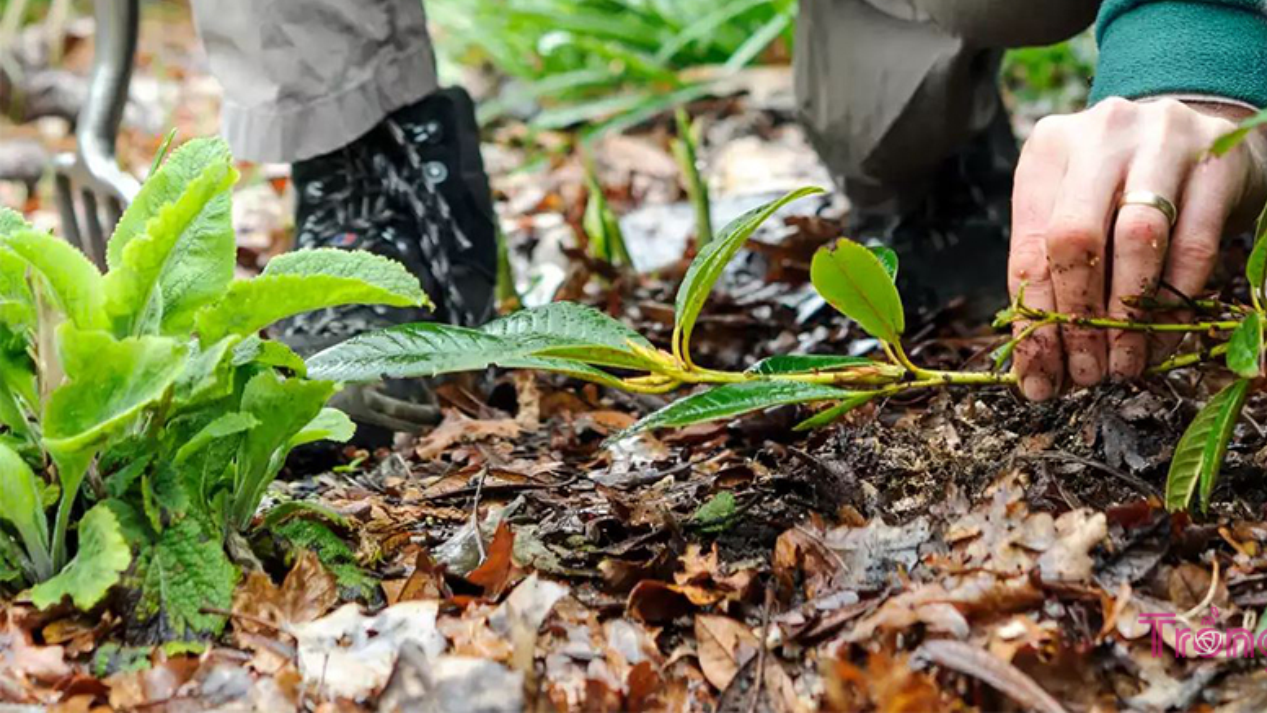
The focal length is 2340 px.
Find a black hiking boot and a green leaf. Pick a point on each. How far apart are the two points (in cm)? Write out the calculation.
Black hiking boot: pixel (406, 225), depth ≈ 119.2 cm
Green leaf: pixel (731, 403), depth ≈ 83.1 cm
Difference across the image ≈ 17.7 cm
Depth difference = 119.2 − 83.1 = 36.1 cm
Straight-line distance = √(difference across the image² + depth difference²) = √(17.7² + 36.1²) = 40.2 cm
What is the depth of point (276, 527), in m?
0.885
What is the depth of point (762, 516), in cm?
90.7
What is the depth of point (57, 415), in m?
0.800
